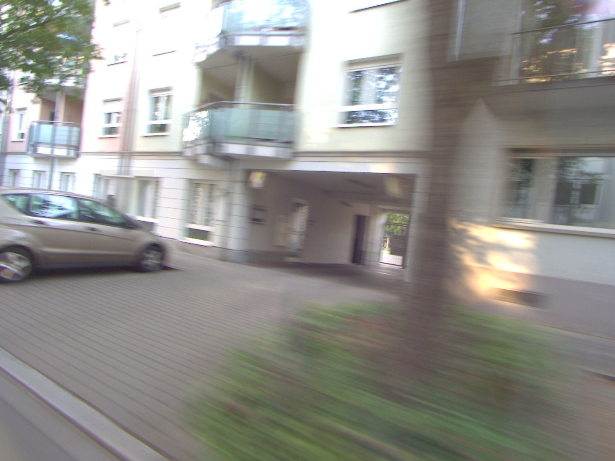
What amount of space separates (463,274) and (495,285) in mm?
5921

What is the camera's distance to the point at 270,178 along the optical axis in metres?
12.6

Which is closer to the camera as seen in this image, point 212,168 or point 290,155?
point 290,155

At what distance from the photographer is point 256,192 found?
12071 millimetres

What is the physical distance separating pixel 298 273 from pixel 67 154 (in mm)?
12218

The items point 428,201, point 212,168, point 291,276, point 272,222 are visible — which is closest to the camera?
point 428,201

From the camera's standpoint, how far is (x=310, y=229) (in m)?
14.8

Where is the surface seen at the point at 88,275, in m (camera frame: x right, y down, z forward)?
(-4.42, 0.88, 7.89)

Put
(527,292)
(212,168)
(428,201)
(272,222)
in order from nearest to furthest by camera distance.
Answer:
(428,201)
(527,292)
(212,168)
(272,222)

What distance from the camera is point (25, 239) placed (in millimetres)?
6658

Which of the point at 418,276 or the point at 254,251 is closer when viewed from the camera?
the point at 418,276

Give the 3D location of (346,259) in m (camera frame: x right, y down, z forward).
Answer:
(1.85, 1.30, 17.47)

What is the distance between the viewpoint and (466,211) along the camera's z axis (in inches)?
81.3

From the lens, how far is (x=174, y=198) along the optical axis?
509 inches

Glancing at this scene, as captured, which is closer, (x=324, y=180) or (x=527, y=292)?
(x=527, y=292)

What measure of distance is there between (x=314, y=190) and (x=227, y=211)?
14.6 feet

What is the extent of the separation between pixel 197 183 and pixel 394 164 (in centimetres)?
687

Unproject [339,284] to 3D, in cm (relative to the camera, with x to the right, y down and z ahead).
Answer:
(80, 128, 931)

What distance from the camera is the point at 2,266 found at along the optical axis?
6.42 metres

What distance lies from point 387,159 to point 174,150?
7764 millimetres

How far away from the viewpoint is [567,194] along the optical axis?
39.7 ft

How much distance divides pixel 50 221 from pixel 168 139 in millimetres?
6986

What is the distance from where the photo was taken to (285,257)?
13.5m
